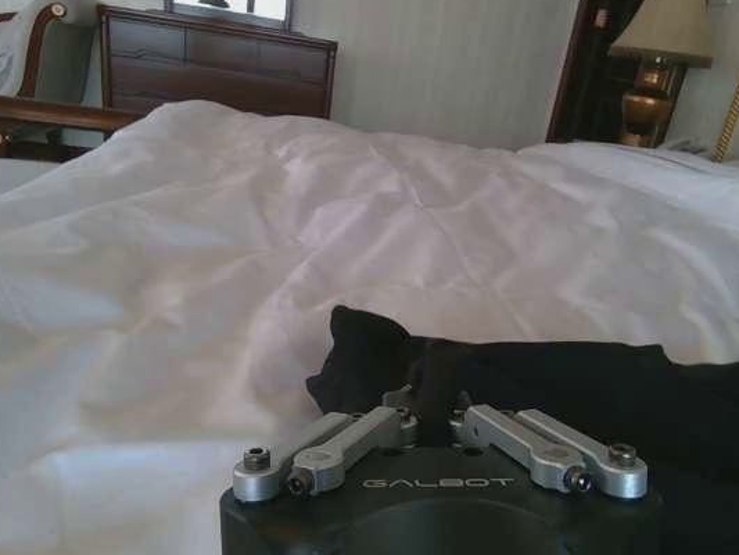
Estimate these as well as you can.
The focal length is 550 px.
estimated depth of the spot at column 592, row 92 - 3.52 m
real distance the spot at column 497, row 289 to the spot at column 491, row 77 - 3.41 m
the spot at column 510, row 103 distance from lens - 3.67 m
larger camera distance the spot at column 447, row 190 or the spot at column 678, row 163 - the spot at column 678, row 163
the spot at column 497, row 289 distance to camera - 0.52 m
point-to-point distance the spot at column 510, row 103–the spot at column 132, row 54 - 2.33 m
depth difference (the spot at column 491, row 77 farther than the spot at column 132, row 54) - 0.83 m
